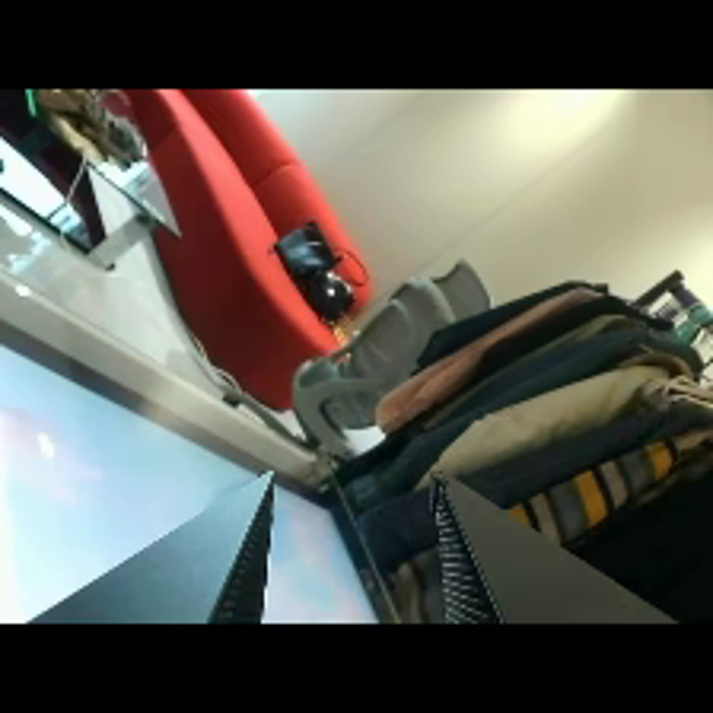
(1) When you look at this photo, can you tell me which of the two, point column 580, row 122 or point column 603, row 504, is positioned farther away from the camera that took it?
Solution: Point column 580, row 122.
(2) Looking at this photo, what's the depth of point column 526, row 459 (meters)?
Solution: 1.12 m.
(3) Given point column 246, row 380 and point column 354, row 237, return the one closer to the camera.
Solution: Point column 246, row 380.
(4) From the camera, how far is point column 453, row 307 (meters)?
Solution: 2.29 m.
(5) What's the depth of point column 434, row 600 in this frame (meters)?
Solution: 1.04 m.
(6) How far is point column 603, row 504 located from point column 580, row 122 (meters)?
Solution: 2.19 m.
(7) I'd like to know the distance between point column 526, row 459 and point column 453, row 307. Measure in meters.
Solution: 1.22 m.
